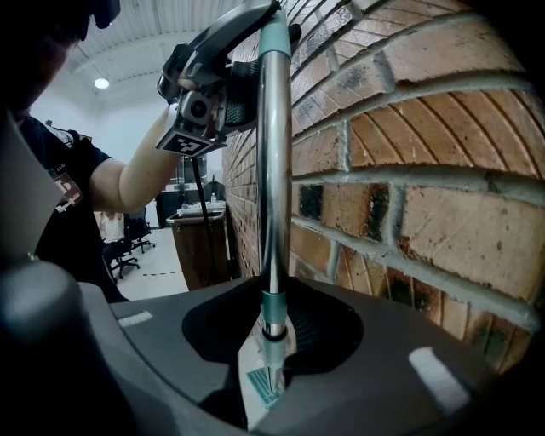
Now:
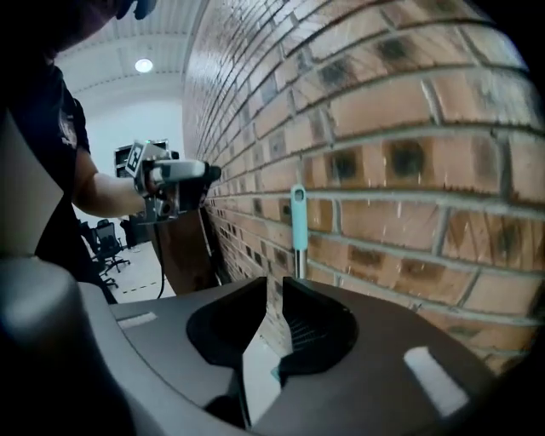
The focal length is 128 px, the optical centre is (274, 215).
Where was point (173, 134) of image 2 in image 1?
hidden
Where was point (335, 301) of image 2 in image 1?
on the gripper
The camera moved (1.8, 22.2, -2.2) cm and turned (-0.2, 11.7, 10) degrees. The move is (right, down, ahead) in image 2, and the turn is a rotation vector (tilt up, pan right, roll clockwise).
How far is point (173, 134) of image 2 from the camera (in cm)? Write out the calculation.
Same point in image 1: hidden, so can't triangulate
Estimated depth ≈ 329.5 cm
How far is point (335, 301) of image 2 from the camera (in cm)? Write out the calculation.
Same point in image 1: it moves with the camera, so can't triangulate
Estimated depth ≈ 5.8 cm
